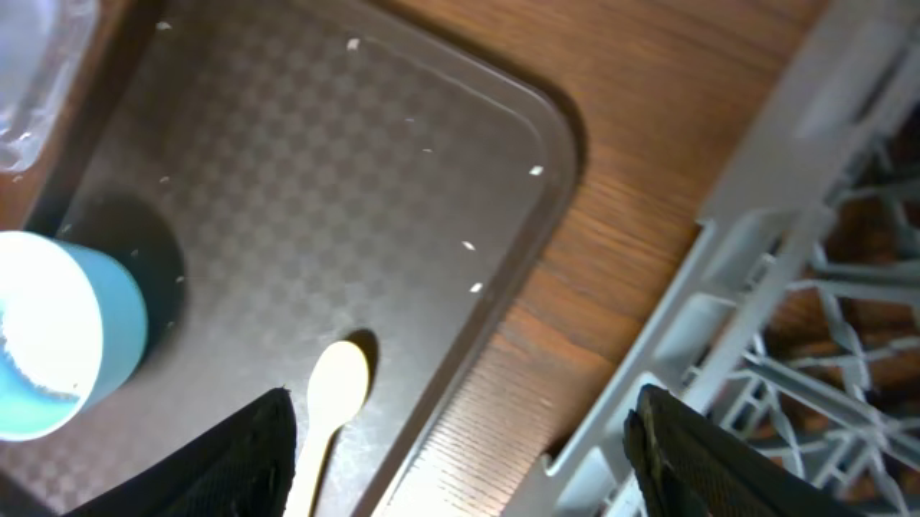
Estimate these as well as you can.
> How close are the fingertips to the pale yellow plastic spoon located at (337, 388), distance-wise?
19.9 centimetres
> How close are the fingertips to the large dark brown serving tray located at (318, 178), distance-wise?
22.4 centimetres
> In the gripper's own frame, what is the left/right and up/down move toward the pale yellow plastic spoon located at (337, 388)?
7.1 centimetres to the left; 11.5 centimetres down
